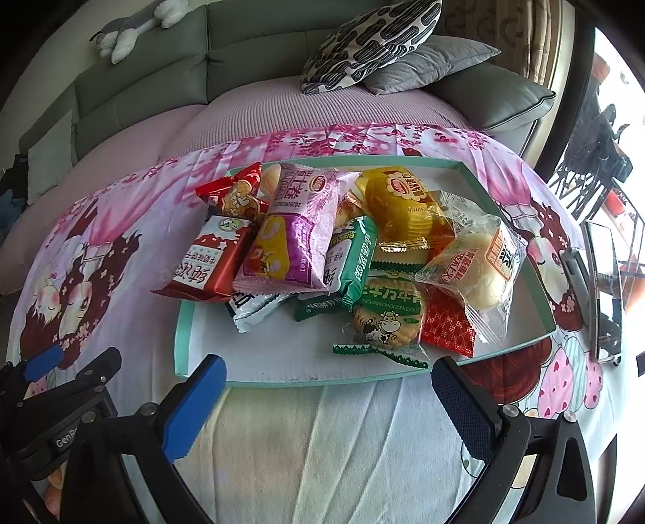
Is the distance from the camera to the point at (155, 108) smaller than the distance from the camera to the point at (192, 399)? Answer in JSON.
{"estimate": false}
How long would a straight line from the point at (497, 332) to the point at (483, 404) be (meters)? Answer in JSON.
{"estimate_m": 0.106}
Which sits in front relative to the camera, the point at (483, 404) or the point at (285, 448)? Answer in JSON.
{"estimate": "point at (483, 404)"}
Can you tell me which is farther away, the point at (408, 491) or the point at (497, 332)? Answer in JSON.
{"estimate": "point at (497, 332)"}
